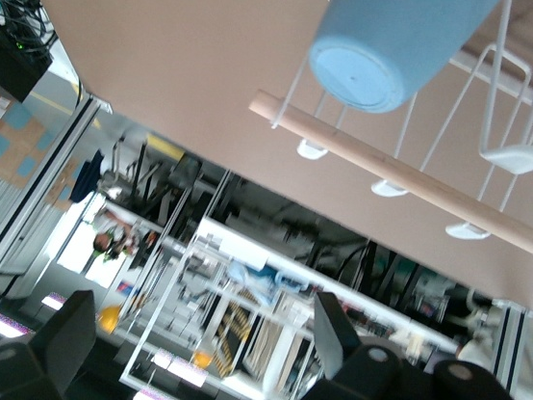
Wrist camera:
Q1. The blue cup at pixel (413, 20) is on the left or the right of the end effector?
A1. Confirmed: right.

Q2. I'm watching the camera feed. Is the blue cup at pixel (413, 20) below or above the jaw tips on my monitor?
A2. In the image, the blue cup at pixel (413, 20) is above the jaw tips.

